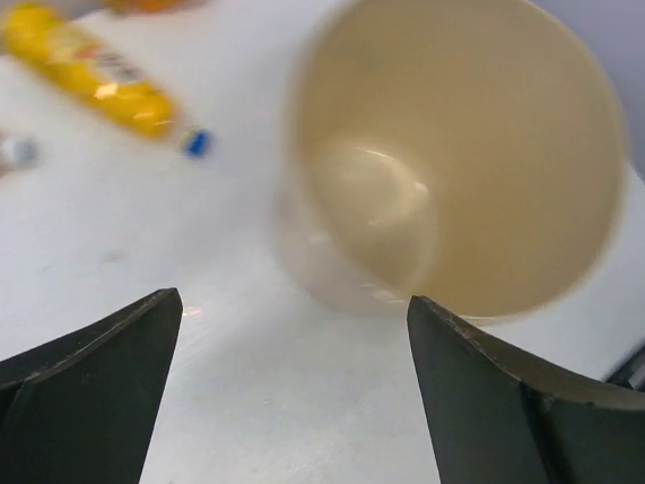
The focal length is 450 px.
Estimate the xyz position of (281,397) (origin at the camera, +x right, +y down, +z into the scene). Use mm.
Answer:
(-43, 163, 462)

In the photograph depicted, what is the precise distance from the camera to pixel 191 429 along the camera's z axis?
1.441ft

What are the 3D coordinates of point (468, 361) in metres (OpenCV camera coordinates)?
(0.031, 0.025, 0.094)

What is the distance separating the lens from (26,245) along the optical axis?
0.442 meters

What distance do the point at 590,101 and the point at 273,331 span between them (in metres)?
0.351

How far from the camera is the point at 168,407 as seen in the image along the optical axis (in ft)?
1.440

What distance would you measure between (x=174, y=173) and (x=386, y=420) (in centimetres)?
35.5

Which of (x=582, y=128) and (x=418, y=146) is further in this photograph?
(x=418, y=146)

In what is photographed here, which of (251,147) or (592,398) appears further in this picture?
(251,147)

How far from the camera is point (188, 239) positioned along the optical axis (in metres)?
0.474

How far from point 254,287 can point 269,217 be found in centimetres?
8.0

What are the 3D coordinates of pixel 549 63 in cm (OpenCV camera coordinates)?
(18.2, -14.2, 36.2)

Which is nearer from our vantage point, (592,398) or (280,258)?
(592,398)

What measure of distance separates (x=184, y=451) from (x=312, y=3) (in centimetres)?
53.5

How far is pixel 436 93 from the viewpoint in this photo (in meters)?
0.430

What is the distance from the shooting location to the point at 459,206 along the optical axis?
48.1cm

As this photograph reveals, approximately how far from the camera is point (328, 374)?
47.5 cm

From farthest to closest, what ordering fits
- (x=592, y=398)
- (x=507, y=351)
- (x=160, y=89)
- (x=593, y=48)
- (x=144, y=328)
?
(x=593, y=48) > (x=160, y=89) > (x=144, y=328) > (x=507, y=351) > (x=592, y=398)

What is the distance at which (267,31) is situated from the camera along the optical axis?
0.537 meters

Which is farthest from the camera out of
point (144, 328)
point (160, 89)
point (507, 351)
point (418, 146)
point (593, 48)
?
point (593, 48)

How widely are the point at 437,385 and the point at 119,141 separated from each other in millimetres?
466

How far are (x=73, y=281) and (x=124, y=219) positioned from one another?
0.080 metres

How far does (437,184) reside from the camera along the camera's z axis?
1.685ft
